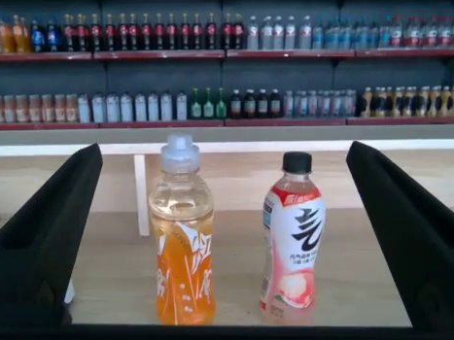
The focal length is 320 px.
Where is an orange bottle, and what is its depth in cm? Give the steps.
Position in the image: (5, 31)
Endpoints: (6, 23), (6, 52)
Size in pixels = 52 - 23 = 29 px
Actual size ≈ 15.6 cm
Depth = focal length · actual size / size in pixels = 320 · 15.6 / 29 = 172.1 cm
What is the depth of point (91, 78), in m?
2.039
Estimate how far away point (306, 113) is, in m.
1.982
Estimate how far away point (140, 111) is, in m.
1.983
